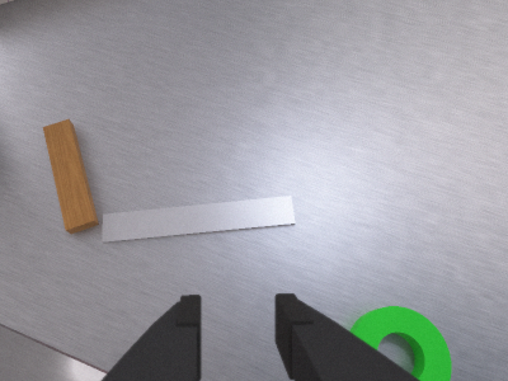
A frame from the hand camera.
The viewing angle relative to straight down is 19°.
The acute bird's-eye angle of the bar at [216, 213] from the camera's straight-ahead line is 79°.
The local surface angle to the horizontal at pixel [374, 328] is 0°.
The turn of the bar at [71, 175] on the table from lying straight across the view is 69°.
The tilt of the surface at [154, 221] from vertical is 90°.
